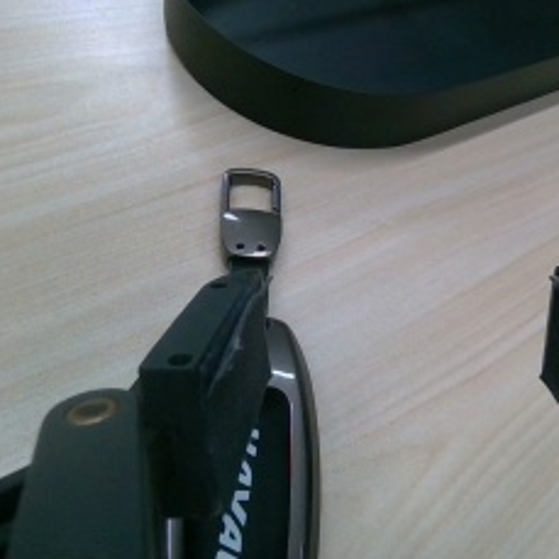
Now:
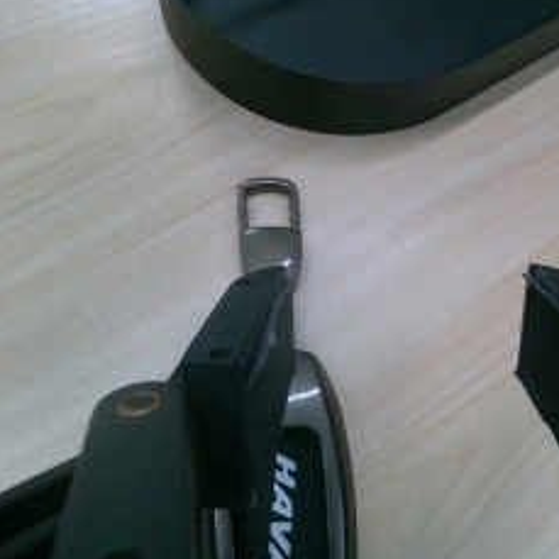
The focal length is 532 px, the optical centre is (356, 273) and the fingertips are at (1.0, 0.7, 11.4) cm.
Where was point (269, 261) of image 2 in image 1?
[247, 247]
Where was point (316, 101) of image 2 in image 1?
[305, 106]
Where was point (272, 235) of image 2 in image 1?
[253, 220]
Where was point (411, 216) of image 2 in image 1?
[387, 221]
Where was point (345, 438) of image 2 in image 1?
[314, 415]
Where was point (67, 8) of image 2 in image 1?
[76, 11]
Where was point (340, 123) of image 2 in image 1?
[325, 132]
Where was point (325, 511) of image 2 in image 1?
[289, 484]
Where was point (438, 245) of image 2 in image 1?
[413, 249]
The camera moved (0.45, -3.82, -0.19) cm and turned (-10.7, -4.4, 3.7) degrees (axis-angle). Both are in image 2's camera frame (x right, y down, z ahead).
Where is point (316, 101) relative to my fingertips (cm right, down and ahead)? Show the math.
Match in image 1: (305, 106)
Lens distortion: small
With the camera's turn undone = (305, 106) rotated by (10.7, 4.4, -3.7) degrees = (329, -7)
Parallax in y = -7 - 101 = -108 px
Pixels from centre = -7 - 273 = -280 px
Depth = (focal length · move down - pixels from centre · move ahead) / parallax = (532 · (-3.82) - (-280) · (-0.19)) / (-108) = (-2032.24 - 53.2) / (-108) = -2085.44 / (-108) = 19.3 cm
Right of the camera = (x - centre x) · depth / focal length = (316 - 356) · 19.3 / 532 = -1.5 cm
Down from the camera = (y - centre y) · depth / focal length = (101 - 273) · 19.3 / 532 = -6.2 cm
From the fingertips = (right, down, depth) - fingertips = (-1.5, -6.2, 19.3) - (1.0, 0.7, 11.4) = (-2.5, -6.9, 7.9) cm
Between the fingers? no
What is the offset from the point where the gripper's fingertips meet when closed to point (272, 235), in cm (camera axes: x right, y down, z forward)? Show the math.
Match in image 1: (253, 220)
Lens distortion: small
With the camera's turn undone = (253, 220) rotated by (10.7, 4.4, -3.7) degrees = (286, 124)
Parallax in y = 124 - 235 = -111 px
Pixels from centre = 124 - 273 = -149 px
Depth = (focal length · move down - pixels from centre · move ahead) / parallax = (532 · (-3.82) - (-149) · (-0.19)) / (-111) = (-2032.24 - 28.31) / (-111) = -2060.55 / (-111) = 18.6 cm
Right of the camera = (x - centre x) · depth / focal length = (272 - 356) · 18.6 / 532 = -2.9 cm
Down from the camera = (y - centre y) · depth / focal length = (235 - 273) · 18.6 / 532 = -1.3 cm
From the fingertips = (right, down, depth) - fingertips = (-2.9, -1.3, 18.6) - (1.0, 0.7, 11.4) = (-3.9, -2.0, 7.2) cm
Between the fingers? no
